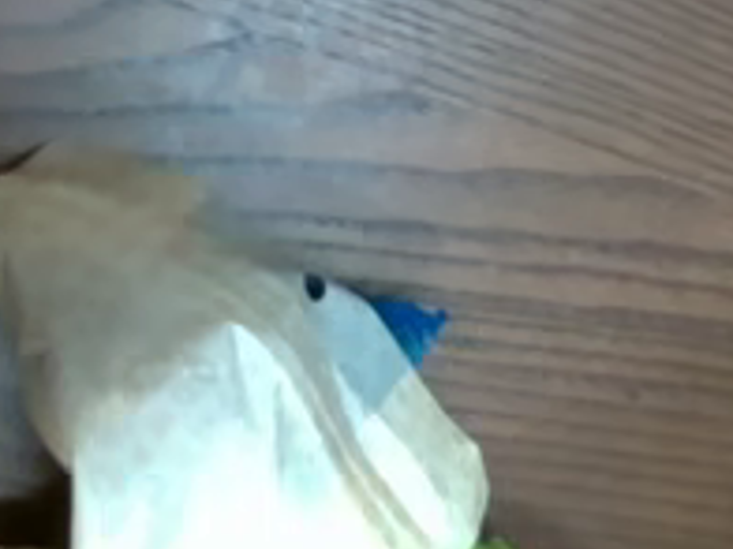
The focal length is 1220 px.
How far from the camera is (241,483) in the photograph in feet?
0.899

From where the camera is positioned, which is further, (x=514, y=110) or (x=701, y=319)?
(x=701, y=319)

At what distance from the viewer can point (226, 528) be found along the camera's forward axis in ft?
0.900

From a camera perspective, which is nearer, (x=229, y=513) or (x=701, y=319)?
(x=229, y=513)

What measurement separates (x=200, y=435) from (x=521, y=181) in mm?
135

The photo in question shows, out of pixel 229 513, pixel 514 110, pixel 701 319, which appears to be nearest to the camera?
pixel 229 513

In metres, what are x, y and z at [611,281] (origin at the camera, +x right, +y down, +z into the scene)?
(0.073, 0.003, 0.371)

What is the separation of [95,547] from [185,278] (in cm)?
6.4

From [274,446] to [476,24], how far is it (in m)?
0.136

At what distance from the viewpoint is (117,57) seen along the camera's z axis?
1.034ft

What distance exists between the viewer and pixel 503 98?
0.349m

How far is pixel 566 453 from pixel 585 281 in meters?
0.054

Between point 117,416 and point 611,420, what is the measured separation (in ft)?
0.584

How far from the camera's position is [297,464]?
0.281m

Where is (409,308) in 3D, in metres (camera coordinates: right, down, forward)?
(0.012, 0.010, 0.343)

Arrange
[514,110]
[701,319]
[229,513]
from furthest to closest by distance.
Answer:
[701,319]
[514,110]
[229,513]

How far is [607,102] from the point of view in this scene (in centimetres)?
36.0

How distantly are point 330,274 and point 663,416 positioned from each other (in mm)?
120

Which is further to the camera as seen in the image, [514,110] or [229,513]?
[514,110]

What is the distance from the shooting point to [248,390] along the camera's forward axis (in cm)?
27.3

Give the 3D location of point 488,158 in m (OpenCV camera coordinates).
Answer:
(0.034, -0.032, 0.351)

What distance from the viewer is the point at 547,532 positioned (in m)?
0.381

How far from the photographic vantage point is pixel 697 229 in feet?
1.236
